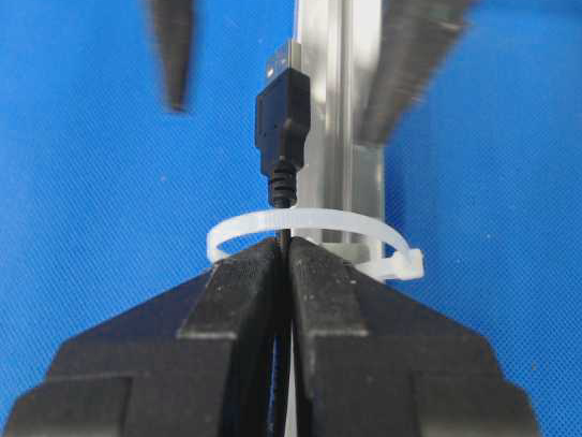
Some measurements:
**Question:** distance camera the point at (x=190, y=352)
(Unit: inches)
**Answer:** about 3.0 inches

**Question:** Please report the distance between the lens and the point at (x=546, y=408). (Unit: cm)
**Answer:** about 21.8 centimetres

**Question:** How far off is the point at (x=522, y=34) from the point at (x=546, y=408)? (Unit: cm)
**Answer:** about 14.7 centimetres

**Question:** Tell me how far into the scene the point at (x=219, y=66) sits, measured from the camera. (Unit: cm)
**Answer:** about 26.4 centimetres

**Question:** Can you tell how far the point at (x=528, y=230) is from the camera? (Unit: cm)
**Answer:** about 24.4 centimetres

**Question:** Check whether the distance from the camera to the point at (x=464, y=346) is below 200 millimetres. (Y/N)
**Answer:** Y

